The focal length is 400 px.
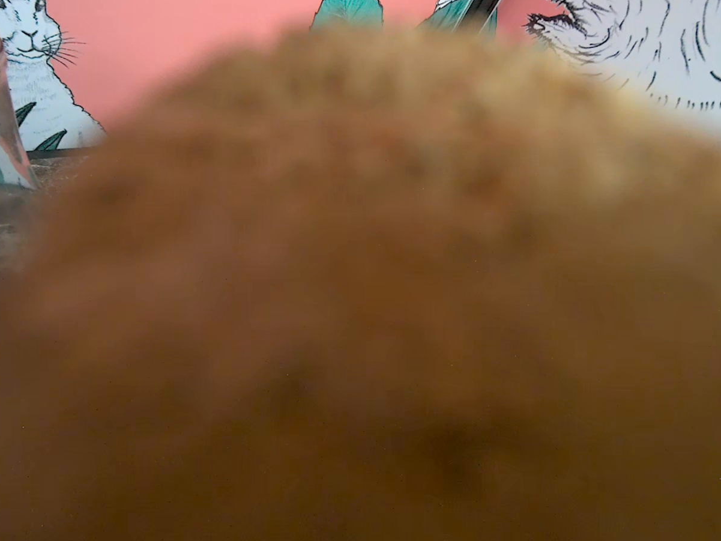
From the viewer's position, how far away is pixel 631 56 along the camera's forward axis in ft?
1.845

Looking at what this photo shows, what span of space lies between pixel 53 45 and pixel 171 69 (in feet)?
0.431

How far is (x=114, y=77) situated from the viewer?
485mm

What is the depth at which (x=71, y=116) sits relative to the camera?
1.626 feet

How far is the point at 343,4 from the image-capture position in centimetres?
57.5

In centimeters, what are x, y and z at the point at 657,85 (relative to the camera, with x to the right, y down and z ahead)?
(41.6, -24.4, 54.9)

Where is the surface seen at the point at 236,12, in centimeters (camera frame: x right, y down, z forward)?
(-16.3, -31.8, 50.0)

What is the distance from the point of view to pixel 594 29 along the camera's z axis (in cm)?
58.9

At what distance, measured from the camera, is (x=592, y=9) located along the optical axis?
0.584 metres

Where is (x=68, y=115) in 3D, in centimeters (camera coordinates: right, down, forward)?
(-37.0, -18.5, 49.2)

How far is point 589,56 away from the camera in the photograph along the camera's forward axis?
0.602m

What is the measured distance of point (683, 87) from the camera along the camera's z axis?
52.9 centimetres

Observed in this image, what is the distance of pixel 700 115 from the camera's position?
20.54 inches
